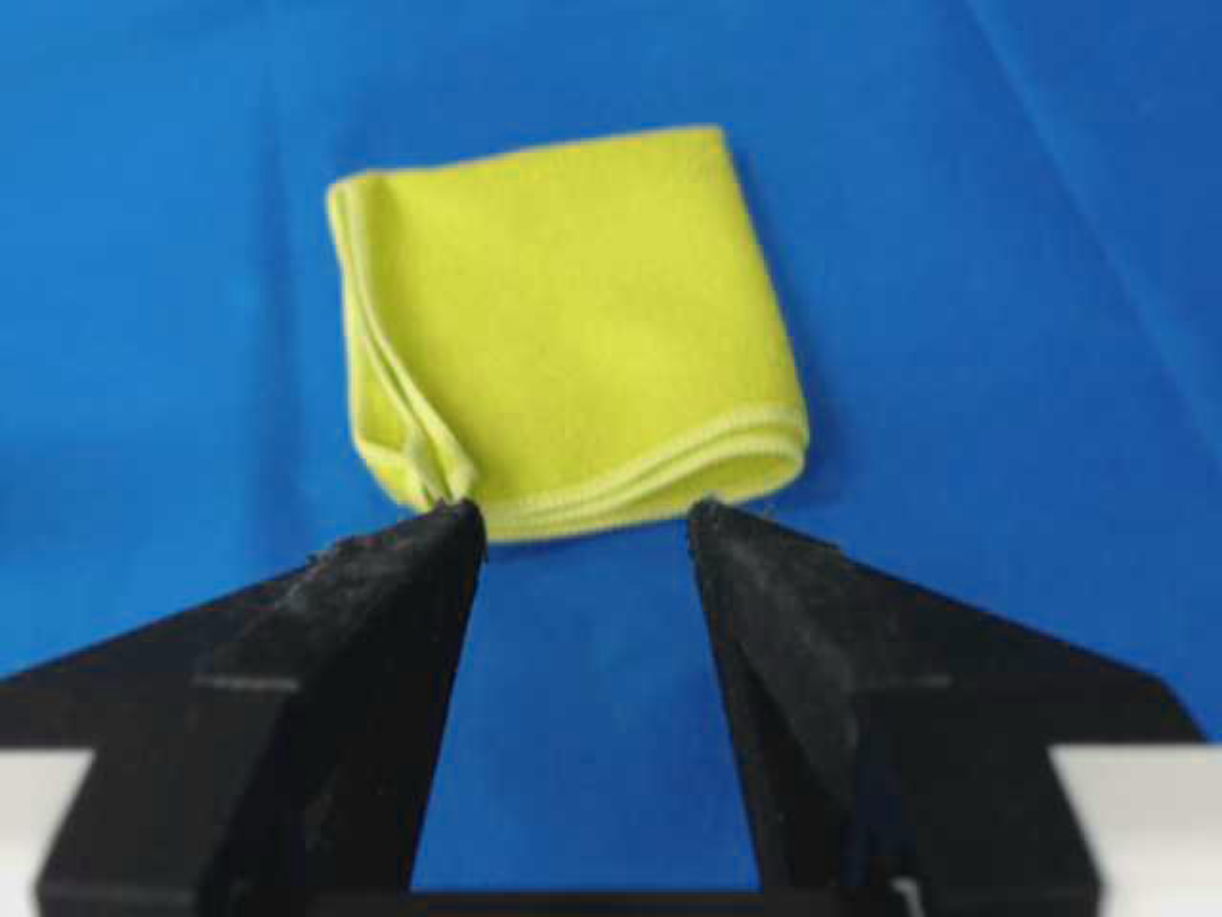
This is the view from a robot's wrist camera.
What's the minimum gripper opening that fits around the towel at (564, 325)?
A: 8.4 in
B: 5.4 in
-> B
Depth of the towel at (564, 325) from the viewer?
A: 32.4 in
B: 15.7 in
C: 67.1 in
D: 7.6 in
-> B
